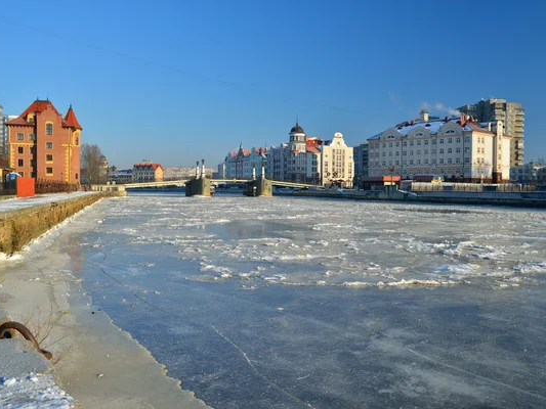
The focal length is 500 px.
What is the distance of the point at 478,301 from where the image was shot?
7269mm

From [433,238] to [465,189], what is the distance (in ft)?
184

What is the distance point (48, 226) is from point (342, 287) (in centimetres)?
1399

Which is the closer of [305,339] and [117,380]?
[117,380]

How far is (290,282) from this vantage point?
861 centimetres

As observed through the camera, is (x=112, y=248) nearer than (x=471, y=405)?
No

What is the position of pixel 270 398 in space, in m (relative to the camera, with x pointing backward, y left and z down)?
(-3.88, 0.02, 1.50)

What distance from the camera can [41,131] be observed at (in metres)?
64.7

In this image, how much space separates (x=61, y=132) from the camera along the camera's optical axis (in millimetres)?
65687

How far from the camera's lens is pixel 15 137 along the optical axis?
65.1 meters

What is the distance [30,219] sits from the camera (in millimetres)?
14650

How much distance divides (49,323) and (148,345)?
1476 mm

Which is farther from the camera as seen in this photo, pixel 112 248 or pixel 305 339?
pixel 112 248

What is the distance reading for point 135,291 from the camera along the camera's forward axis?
7842 millimetres

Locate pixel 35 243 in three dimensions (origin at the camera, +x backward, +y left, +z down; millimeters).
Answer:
(-14216, 6679, 1110)

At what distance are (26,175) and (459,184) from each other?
197 feet

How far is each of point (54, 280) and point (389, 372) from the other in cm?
639

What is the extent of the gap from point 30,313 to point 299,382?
3.85 metres

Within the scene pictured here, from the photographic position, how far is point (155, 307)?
6846 millimetres

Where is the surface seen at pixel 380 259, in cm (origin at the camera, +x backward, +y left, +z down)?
(-1144, -246, 125)

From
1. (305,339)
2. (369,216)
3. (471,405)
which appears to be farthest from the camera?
(369,216)

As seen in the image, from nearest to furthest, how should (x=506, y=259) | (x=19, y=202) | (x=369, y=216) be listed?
1. (x=506, y=259)
2. (x=19, y=202)
3. (x=369, y=216)

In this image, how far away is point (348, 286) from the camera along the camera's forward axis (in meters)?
8.27
